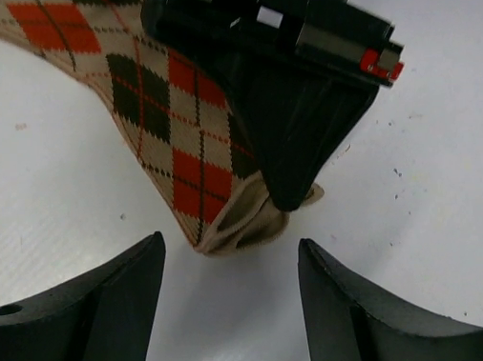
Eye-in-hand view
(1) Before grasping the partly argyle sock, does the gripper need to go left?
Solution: Yes
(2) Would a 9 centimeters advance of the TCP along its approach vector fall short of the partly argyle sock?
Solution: Yes
